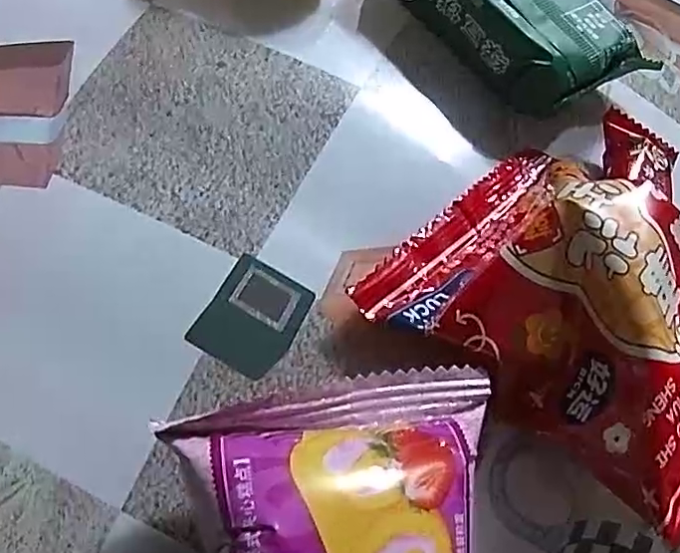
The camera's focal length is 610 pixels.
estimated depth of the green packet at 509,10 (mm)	153
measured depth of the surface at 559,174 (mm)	138
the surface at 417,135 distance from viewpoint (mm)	160
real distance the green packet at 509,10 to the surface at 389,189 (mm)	62
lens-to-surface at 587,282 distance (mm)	115
